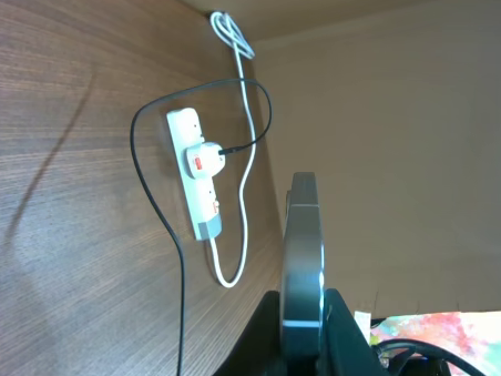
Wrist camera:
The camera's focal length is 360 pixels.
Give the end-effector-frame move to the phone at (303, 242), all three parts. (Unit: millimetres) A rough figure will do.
1 mm right; 26 mm up; 7 mm back.
